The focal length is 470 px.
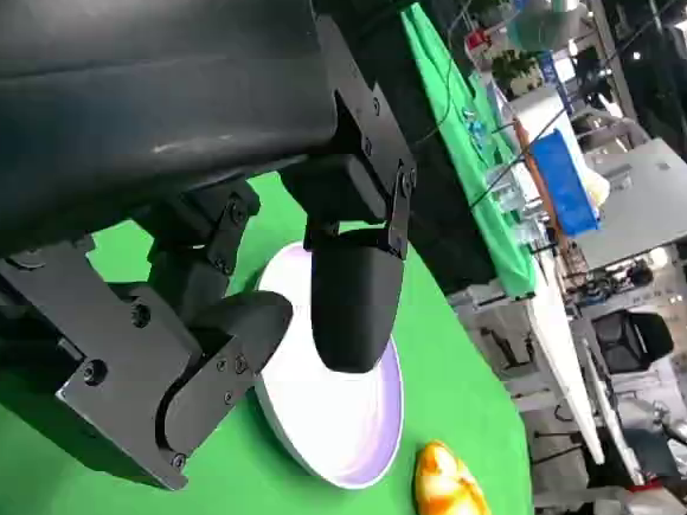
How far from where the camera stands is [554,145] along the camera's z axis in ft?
3.631

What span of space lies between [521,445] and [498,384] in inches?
4.56

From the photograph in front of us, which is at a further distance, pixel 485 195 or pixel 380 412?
pixel 485 195

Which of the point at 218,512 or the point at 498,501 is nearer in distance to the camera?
the point at 218,512

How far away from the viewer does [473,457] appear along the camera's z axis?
1.998 ft

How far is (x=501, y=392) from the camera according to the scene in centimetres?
85.6

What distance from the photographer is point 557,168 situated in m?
1.114

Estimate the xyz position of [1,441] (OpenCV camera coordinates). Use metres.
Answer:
(-0.136, 0.073, 0.182)

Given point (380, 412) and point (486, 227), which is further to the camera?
point (486, 227)

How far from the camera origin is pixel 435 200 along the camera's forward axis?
1.147m

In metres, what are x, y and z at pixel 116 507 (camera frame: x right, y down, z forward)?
(-0.103, 0.114, 0.208)

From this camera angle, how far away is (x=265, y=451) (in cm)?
30.1

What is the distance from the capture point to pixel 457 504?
1.378 ft

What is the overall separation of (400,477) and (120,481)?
0.288 metres

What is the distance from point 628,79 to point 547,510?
3637 mm

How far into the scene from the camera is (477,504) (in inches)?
17.40

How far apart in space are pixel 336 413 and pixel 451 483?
149mm
